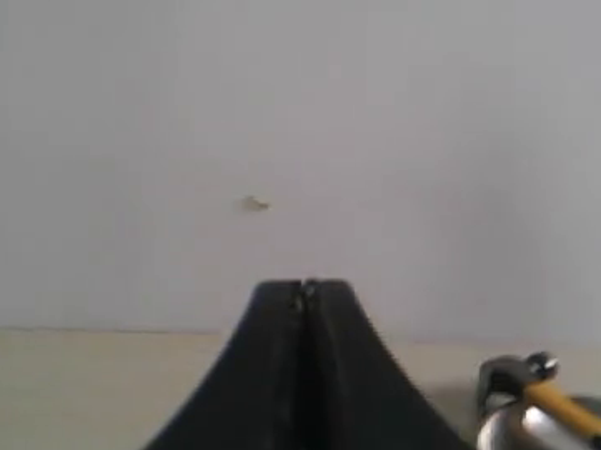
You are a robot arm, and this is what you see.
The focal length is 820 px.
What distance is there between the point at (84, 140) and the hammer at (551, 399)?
Roughly 40.7 cm in a straight line.

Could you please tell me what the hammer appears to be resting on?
The hammer appears to be resting on a shiny, rounded silver object.

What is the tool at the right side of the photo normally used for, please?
Driving in nails.

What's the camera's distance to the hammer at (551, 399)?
About 64.6 cm.

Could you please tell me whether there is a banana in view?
No, there isn't.

